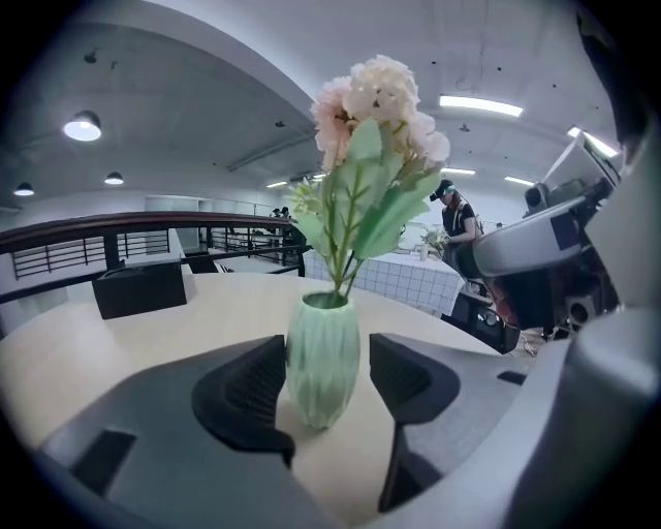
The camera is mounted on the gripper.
Weighing the spot at pixel (240, 288) against the vase at pixel (322, 355) for camera distance, the nearer is the vase at pixel (322, 355).
Of the two, the spot at pixel (226, 278) and the spot at pixel (240, 300), the farther is the spot at pixel (226, 278).
Going straight from the vase at pixel (322, 355) to the spot at pixel (226, 278) covers 51 cm.
As the crow flies, the spot at pixel (240, 300) to the spot at pixel (382, 168) is 38 cm.
The spot at pixel (327, 206) is at a depth of 8 cm.
